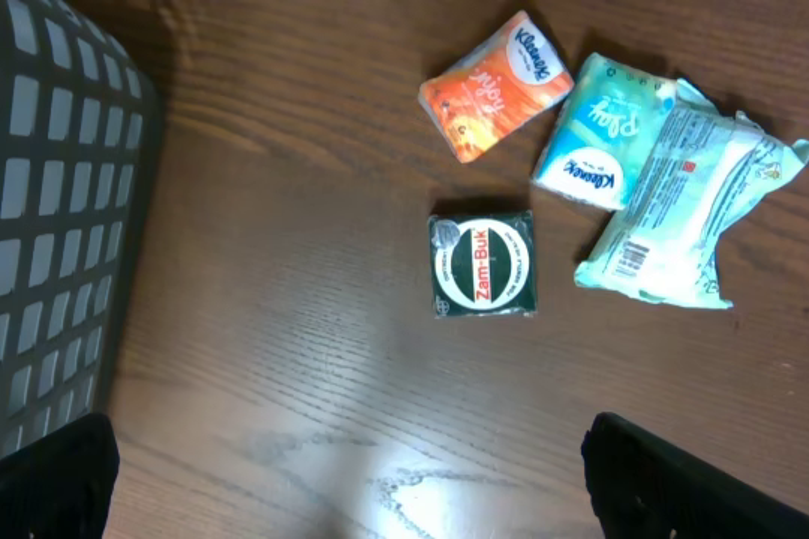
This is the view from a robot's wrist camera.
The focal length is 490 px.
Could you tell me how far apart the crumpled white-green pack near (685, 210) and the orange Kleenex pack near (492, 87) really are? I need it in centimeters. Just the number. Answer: 12.3
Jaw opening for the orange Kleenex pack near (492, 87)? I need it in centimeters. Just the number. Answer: 5.0
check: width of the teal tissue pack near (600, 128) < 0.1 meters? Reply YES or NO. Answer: YES.
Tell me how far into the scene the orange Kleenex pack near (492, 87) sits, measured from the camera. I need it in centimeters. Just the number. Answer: 26.9
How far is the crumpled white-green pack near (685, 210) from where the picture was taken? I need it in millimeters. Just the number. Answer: 259
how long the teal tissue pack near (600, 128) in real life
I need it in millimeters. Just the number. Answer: 75
